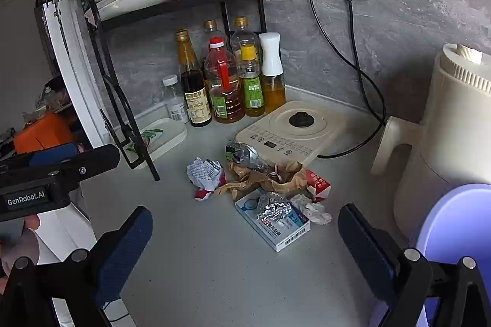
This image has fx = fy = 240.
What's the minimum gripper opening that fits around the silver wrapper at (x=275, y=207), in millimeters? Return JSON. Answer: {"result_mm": 48}
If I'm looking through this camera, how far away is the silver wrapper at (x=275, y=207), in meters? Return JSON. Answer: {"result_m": 0.329}
